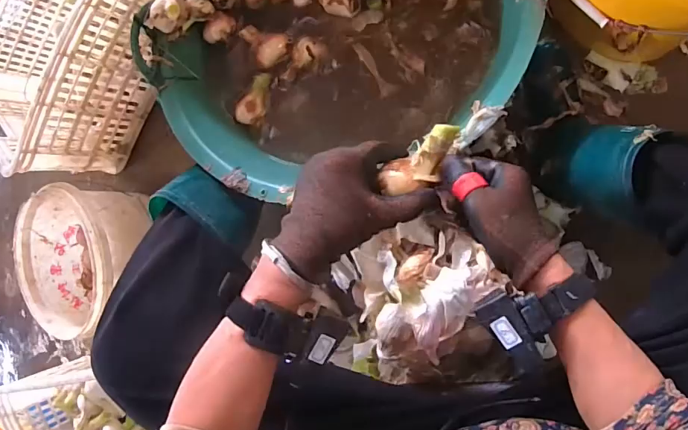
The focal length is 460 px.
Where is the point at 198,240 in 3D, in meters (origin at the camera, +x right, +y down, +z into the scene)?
(-0.171, 0.030, 0.520)

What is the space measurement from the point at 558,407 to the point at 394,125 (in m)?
0.404

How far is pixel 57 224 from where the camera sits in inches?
30.06

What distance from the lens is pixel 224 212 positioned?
568mm

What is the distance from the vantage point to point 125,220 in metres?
0.716

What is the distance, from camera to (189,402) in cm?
31.9

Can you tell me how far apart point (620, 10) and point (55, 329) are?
98.9cm

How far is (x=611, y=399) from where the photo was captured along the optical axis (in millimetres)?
297

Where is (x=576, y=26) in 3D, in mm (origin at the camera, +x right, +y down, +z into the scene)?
(351, -294, 603)

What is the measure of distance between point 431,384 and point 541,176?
12.25 inches

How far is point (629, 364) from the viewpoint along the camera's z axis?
0.296 m

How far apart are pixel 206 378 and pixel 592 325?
0.988 ft

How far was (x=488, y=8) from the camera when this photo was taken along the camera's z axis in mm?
564

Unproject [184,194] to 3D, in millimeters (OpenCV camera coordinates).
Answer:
(-198, -23, 544)

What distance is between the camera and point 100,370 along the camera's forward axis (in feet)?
1.320

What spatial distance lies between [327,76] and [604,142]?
1.237 feet

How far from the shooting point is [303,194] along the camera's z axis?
14.93 inches
